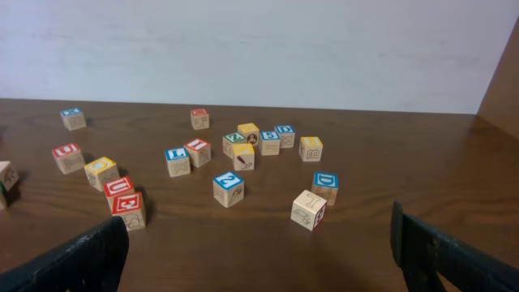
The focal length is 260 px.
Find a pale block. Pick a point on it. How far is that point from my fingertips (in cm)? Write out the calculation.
Where the fingertips would meet: at (256, 241), depth ≈ 9.5 cm
Pale block: at (309, 206), depth ≈ 30.6 cm
Forward = object depth - fingertip depth = 30.6 - 9.5 = 21.1 cm
Right of the fingertips ≈ 6.1 cm
Down from the fingertips ≈ 3.7 cm
Straight-line distance = √(forward² + right² + down²) = √(21.1² + 6.1² + 3.7²) = 22.3 cm
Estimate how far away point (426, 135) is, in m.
0.538
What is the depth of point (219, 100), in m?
0.618
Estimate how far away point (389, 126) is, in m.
0.567
